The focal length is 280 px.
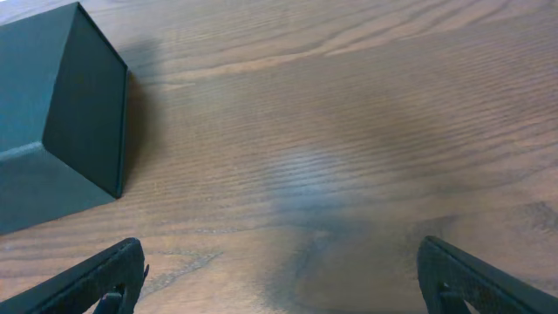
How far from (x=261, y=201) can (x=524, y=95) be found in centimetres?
22.4

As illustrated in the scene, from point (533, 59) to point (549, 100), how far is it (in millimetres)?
47

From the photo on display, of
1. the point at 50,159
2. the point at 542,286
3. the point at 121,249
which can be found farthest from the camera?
the point at 50,159

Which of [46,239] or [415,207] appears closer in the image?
[415,207]

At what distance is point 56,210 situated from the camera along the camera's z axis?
228mm

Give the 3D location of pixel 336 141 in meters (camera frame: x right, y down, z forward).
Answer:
(0.049, -0.011, 0.230)

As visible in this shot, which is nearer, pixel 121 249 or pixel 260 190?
pixel 121 249

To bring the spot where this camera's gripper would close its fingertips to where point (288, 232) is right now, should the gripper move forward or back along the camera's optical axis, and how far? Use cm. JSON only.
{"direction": "forward", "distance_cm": 10.3}

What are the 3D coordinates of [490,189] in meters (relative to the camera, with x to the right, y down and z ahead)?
(0.144, 0.023, 0.189)

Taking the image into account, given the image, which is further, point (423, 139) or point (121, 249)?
point (423, 139)

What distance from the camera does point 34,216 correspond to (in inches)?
8.97

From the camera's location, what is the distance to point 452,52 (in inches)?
10.19

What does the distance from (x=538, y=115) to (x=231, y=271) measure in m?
0.253

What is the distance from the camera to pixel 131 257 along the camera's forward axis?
3.52 inches

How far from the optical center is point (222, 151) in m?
0.245

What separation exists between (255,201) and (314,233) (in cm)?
5.0

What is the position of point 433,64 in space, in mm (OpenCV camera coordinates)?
(143, -83, 256)

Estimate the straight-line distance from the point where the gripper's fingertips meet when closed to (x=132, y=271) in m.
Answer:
0.046

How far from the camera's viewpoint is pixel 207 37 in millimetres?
339

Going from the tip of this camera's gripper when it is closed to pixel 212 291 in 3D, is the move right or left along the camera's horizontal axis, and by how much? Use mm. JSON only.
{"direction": "left", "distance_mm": 42}

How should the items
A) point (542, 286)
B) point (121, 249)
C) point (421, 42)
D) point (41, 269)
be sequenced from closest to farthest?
point (121, 249) → point (542, 286) → point (41, 269) → point (421, 42)

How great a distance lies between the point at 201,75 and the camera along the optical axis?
0.304 m

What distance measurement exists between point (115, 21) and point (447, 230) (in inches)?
18.69

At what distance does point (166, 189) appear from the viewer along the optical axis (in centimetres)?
23.4

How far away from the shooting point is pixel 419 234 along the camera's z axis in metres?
0.182

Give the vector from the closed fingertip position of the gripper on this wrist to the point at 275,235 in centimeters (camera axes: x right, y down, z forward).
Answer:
(0.0, 2.1, 10.3)

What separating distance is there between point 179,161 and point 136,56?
0.599 feet
